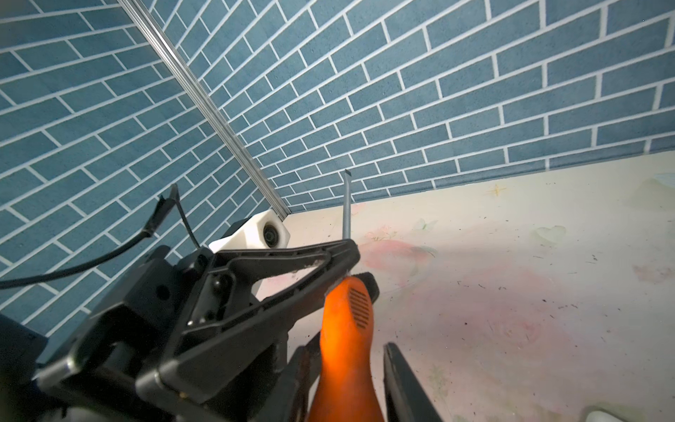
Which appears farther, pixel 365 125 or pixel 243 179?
pixel 243 179

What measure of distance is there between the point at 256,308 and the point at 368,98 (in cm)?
52.1

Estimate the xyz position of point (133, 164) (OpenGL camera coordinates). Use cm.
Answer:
(-51.7, 13.2, -58.5)

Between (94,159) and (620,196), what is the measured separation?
97.8 cm

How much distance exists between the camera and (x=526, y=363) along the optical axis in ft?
0.85

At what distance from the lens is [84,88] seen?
1.737 feet

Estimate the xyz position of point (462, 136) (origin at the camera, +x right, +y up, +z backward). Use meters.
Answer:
(0.248, 0.164, -0.496)

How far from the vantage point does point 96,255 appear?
20.47 inches

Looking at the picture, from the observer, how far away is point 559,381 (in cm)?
23.7

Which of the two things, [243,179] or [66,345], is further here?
[243,179]

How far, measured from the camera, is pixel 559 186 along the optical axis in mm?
404

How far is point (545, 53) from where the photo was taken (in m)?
0.37

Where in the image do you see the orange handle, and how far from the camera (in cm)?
(347, 329), 8.6 cm

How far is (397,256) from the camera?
0.47 m

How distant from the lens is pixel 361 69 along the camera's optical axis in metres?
0.49

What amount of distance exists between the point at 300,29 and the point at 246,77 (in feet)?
0.69

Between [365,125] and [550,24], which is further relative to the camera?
[365,125]

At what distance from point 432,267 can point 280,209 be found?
647 millimetres
